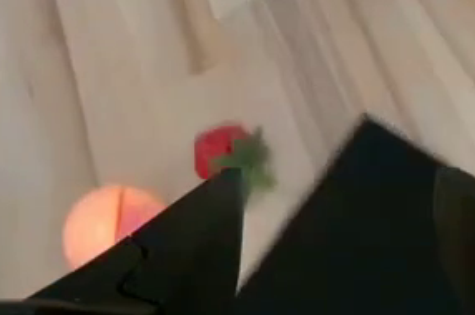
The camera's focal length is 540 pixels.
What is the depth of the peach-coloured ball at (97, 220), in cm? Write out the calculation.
Actual size ≈ 4.2 cm
Endpoints: (64, 243), (144, 190)
Size in the image = √((144 - 64)² + (243 - 190)²) = 96 px
Depth = focal length × actual size / size in the image = 540 × 4.2 / 96 = 23.6 cm
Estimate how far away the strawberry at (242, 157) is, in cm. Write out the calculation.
Actual size ≈ 3.6 cm
Endpoints: (195, 157), (269, 157)
Size in the image = 269 - 195 = 74 px
Depth = focal length × actual size / size in the image = 540 × 3.6 / 74 = 26.3 cm
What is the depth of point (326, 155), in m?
0.264
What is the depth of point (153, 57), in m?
0.311
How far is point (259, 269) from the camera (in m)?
0.254
